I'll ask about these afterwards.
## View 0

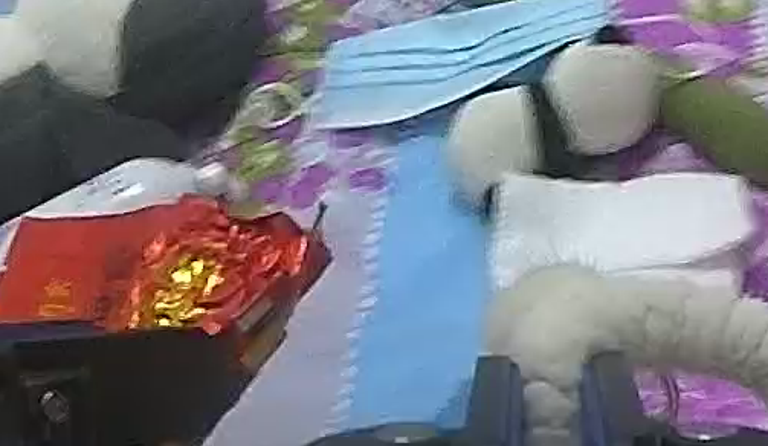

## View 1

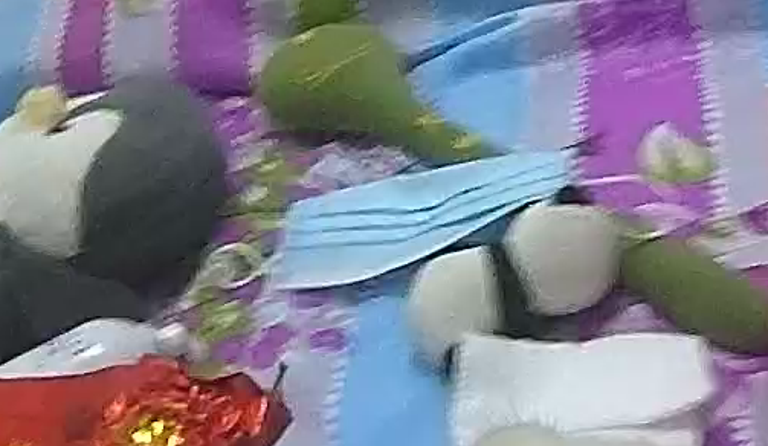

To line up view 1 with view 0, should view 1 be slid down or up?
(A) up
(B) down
(A)
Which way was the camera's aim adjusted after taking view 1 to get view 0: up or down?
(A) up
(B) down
(B)
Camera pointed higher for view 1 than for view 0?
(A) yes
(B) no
(A)
